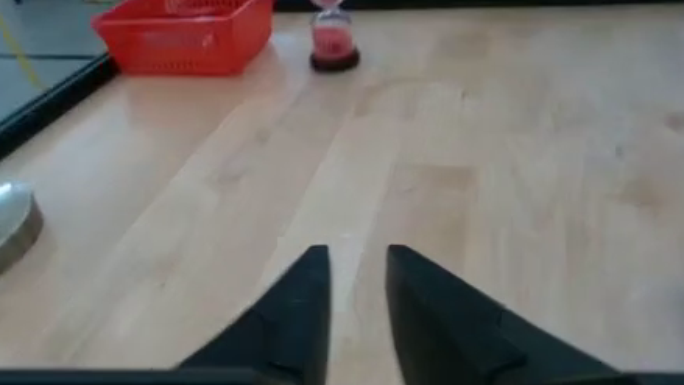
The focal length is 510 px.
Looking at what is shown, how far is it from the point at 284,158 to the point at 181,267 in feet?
0.346

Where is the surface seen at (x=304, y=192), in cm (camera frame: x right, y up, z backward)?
(-2.3, 0.0, -30.1)

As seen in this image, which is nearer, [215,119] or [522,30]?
[215,119]

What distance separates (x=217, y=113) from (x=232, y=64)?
0.070m

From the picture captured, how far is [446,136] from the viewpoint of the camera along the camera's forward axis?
33.4 centimetres

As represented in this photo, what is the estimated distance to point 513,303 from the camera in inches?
8.87

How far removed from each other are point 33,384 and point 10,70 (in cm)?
336.8

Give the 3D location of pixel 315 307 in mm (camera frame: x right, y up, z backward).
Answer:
(-4, -17, -76)

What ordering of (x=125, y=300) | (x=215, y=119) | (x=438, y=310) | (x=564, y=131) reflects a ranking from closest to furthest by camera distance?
1. (x=438, y=310)
2. (x=125, y=300)
3. (x=564, y=131)
4. (x=215, y=119)

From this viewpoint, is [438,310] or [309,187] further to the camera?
[309,187]

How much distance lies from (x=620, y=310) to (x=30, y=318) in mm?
271

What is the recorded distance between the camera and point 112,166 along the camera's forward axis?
13.68 inches

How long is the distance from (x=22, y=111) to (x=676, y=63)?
508mm

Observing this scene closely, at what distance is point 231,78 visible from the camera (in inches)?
17.47

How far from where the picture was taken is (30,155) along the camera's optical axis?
373mm

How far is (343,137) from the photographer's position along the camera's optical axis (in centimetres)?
34.5

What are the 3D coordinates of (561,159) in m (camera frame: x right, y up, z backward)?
(0.127, 0.019, -0.302)

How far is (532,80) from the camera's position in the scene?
1.254 ft

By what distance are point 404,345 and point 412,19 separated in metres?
0.470

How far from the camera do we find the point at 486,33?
1.511ft

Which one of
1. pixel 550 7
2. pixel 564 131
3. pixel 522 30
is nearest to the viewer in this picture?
pixel 564 131

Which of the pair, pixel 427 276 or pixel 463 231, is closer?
pixel 427 276

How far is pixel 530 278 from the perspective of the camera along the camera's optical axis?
235 mm
